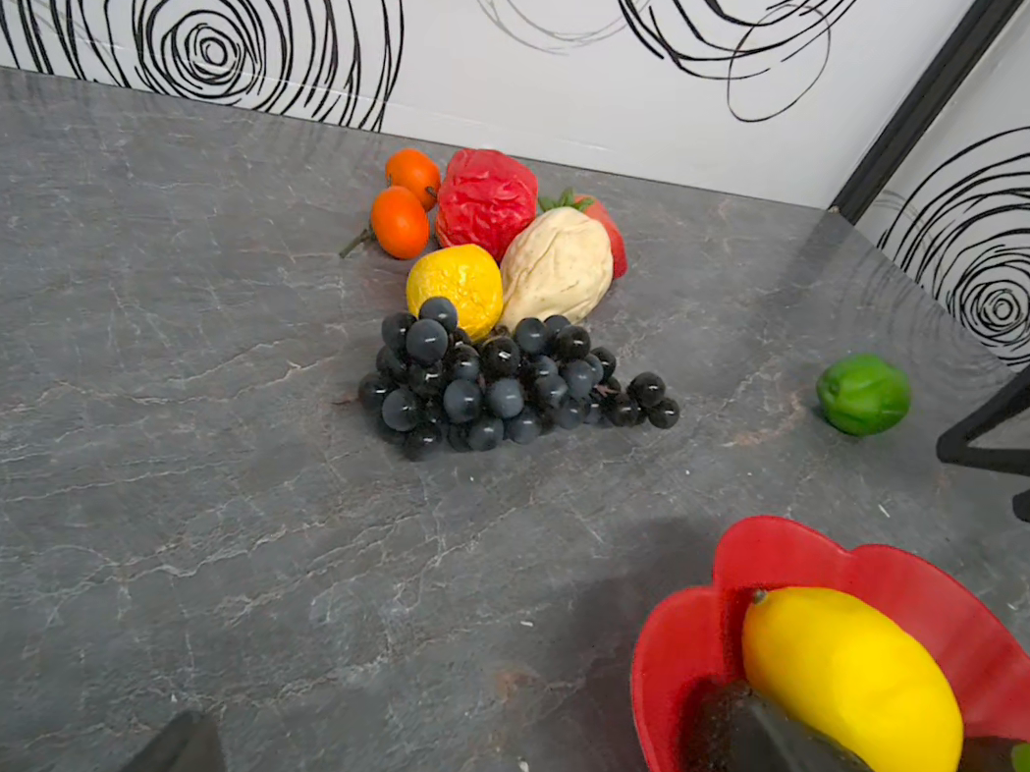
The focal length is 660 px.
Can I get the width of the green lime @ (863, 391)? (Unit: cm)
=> 5.9 centimetres
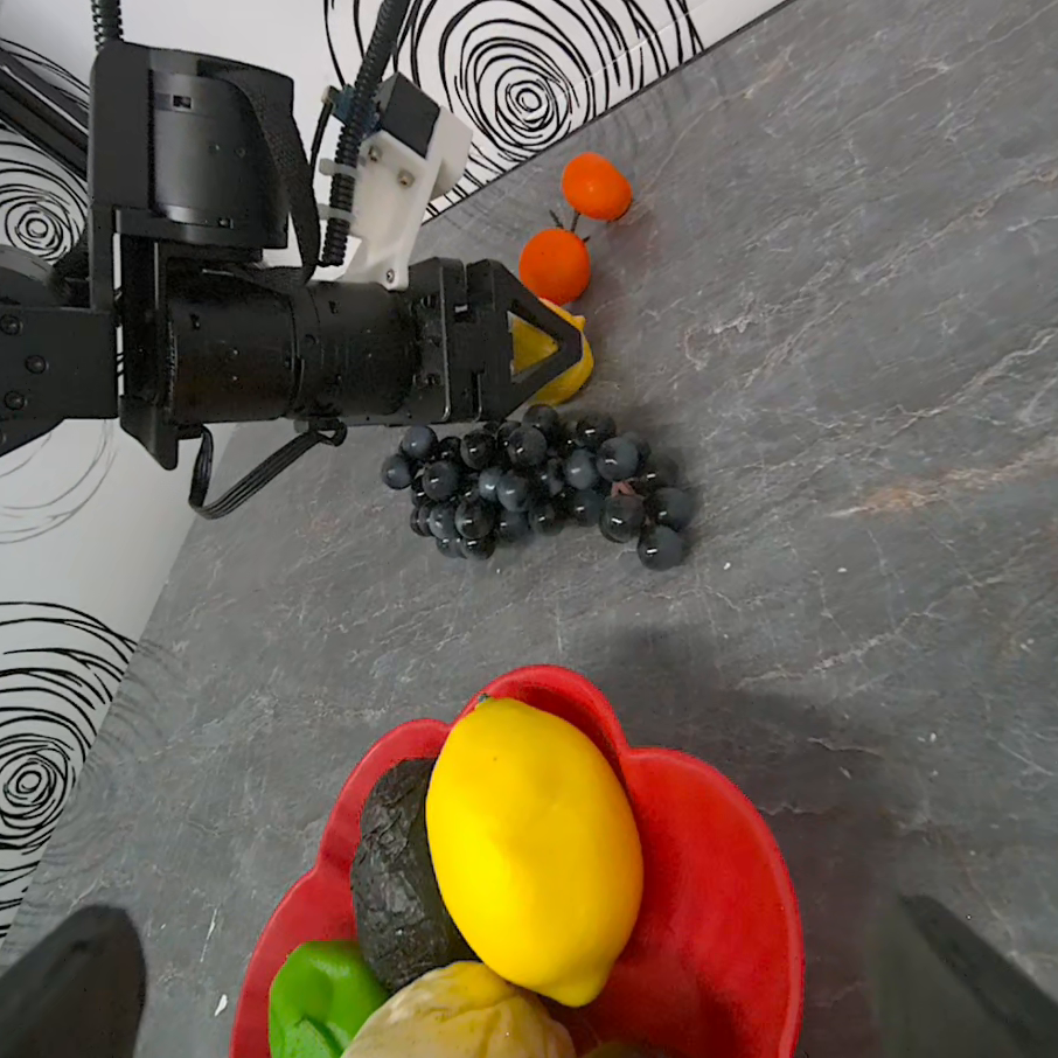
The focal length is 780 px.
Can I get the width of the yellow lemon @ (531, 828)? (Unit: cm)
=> 7.3 centimetres
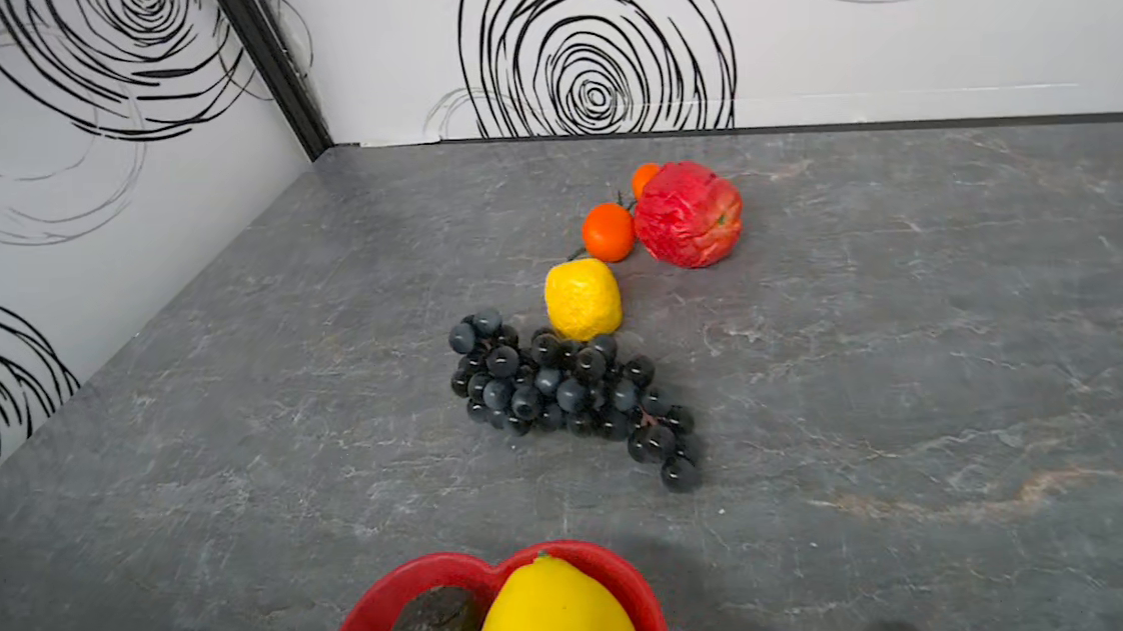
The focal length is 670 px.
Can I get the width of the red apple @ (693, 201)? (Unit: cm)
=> 7.4 centimetres
